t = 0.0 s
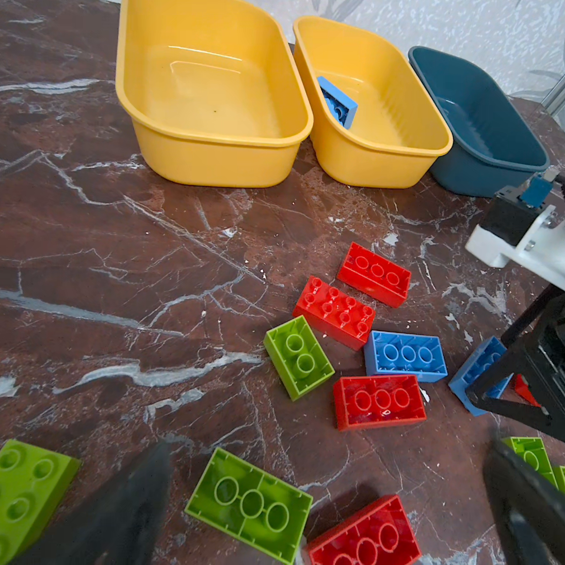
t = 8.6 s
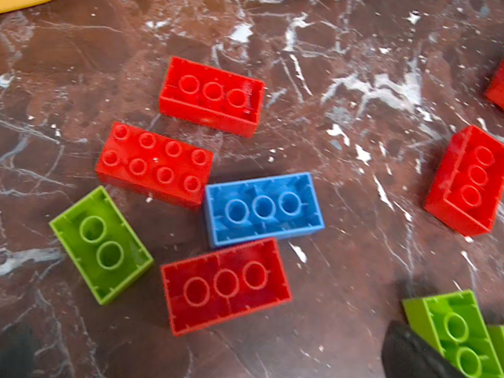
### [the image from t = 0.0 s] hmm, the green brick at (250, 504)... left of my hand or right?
left

